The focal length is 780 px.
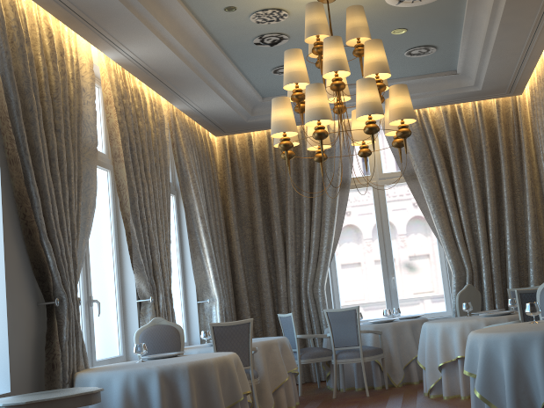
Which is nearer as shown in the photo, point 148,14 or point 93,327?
point 148,14

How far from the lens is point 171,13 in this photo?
7993 millimetres

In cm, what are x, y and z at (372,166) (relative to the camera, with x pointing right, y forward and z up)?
(165, 1276, 62)

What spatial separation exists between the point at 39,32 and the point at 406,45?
4.69m

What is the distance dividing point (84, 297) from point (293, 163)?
17.6 feet

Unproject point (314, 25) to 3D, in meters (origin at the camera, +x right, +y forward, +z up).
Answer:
(0.40, 7.31, 1.69)

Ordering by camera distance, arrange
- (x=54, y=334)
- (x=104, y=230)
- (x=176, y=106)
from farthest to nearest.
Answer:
(x=176, y=106) → (x=104, y=230) → (x=54, y=334)

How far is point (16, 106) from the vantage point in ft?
21.5

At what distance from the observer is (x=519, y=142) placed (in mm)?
12066

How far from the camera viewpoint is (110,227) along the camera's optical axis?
915cm

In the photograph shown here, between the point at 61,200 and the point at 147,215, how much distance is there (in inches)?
88.2

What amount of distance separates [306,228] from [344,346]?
2.92 meters

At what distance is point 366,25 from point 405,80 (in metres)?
3.93

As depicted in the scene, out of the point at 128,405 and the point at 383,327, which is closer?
the point at 128,405

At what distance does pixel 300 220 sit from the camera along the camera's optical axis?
12.5 meters

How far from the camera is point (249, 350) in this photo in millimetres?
8400

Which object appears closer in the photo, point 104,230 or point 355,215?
point 104,230

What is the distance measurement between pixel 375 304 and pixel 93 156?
11998mm

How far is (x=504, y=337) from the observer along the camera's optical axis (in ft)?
18.5

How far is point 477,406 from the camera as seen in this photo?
5.97 metres

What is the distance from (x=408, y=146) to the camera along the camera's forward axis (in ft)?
40.1

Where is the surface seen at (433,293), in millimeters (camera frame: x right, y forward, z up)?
(3886, 18587, -2143)

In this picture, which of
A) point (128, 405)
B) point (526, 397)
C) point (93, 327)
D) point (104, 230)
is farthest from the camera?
point (104, 230)
